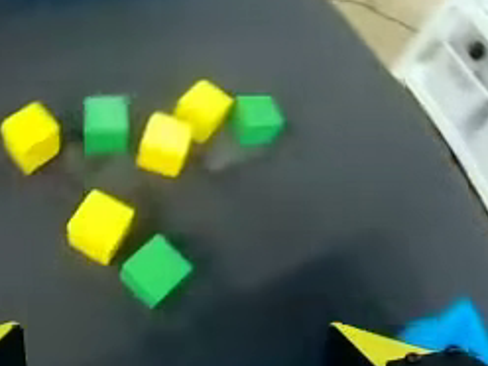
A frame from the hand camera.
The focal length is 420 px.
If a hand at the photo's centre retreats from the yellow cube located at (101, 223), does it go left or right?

right

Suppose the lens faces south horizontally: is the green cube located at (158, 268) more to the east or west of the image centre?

east

